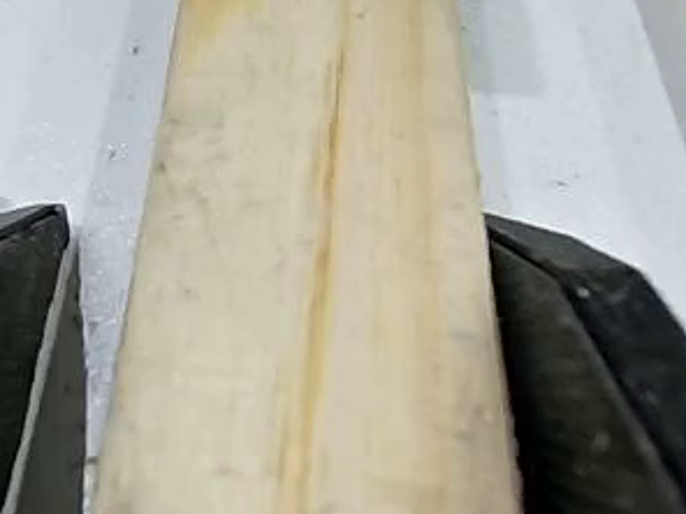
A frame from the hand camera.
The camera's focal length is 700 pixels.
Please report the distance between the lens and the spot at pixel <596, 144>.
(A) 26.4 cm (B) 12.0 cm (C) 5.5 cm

B

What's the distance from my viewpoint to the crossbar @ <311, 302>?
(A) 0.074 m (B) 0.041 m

A

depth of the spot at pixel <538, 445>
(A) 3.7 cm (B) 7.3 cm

B

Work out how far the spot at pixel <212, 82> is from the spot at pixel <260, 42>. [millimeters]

9 mm.

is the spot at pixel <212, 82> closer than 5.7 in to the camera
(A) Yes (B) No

A

